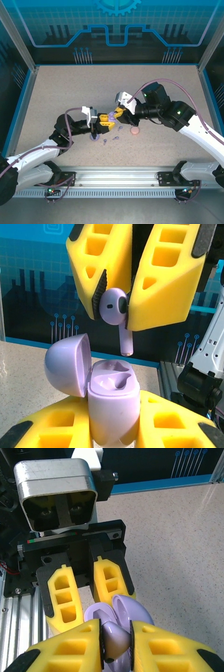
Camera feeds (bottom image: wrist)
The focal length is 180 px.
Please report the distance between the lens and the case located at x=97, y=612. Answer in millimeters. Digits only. 122
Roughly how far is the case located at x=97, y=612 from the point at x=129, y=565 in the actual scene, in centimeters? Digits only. 37.7
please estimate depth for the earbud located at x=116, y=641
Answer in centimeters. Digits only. 8.1
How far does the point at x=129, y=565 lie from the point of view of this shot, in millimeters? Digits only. 494
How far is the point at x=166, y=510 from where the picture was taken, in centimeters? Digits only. 62.5
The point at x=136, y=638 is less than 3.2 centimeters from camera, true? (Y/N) N.
